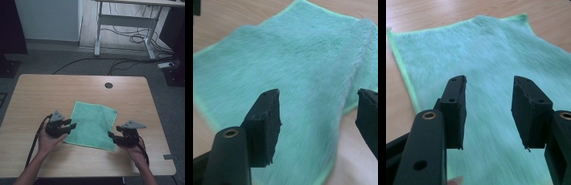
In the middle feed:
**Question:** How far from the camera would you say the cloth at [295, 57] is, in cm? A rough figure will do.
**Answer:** 23cm.

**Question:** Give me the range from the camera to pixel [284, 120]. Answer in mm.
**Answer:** 178mm.

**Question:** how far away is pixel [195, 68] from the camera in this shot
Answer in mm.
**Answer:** 262mm.

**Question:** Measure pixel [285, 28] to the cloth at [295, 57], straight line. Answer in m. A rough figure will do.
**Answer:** 0.08m.

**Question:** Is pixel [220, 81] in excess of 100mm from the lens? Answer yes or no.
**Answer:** Yes.

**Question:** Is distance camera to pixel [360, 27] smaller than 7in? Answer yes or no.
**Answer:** No.

